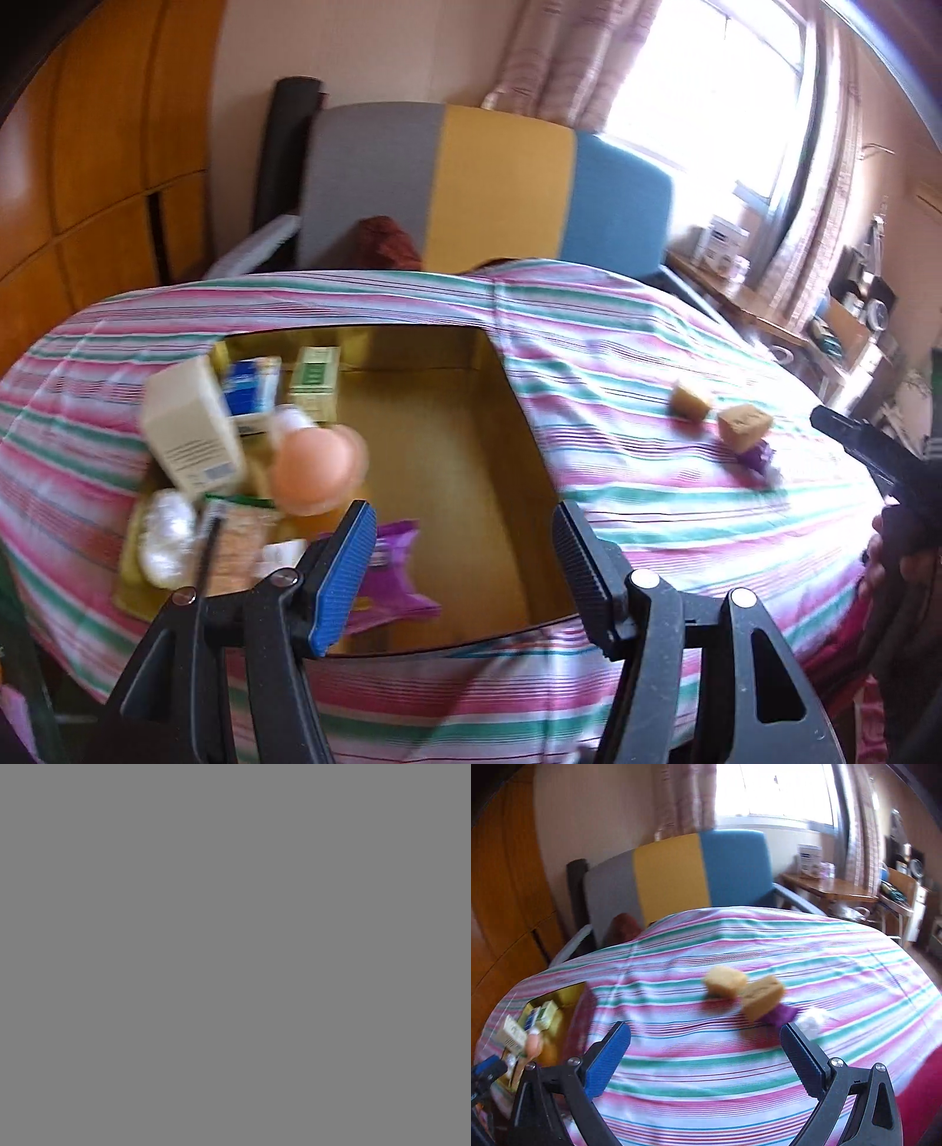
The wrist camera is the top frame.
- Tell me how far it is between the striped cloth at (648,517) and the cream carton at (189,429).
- Around 35.5 centimeters, point to point.
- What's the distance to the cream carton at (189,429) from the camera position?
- Estimated at 17.6 centimeters.
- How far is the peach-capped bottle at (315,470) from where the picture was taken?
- The peach-capped bottle at (315,470) sits about 22.2 centimeters away.
